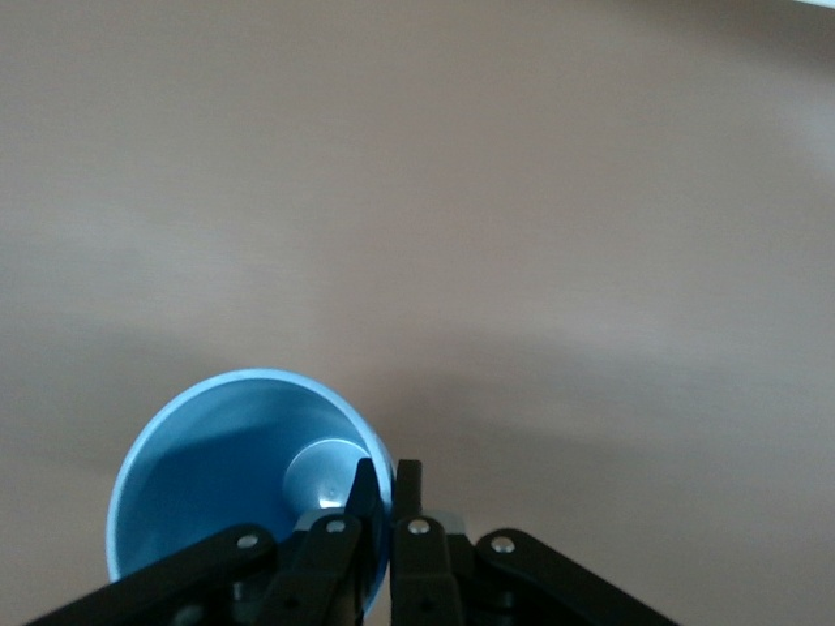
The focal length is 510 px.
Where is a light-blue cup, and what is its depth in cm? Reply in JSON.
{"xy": [256, 446], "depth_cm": 19.1}
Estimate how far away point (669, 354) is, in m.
0.319
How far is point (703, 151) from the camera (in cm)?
32.2
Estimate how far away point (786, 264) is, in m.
0.328
